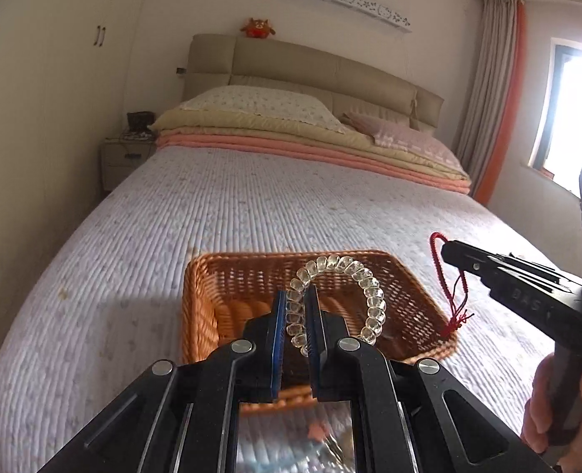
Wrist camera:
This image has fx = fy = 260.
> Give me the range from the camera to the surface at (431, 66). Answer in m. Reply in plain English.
About 1.53 m.
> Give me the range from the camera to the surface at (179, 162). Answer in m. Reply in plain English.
About 0.74 m.
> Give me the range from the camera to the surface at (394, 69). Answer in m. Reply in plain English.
About 1.53 m.
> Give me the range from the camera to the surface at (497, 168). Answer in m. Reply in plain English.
About 1.54 m.
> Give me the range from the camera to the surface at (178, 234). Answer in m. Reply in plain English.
About 0.42 m.
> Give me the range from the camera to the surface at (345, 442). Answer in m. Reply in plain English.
About 0.18 m.
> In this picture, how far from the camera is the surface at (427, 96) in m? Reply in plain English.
Estimated at 1.56 m.
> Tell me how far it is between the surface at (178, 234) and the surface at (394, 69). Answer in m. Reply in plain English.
About 1.95 m, straight-line.
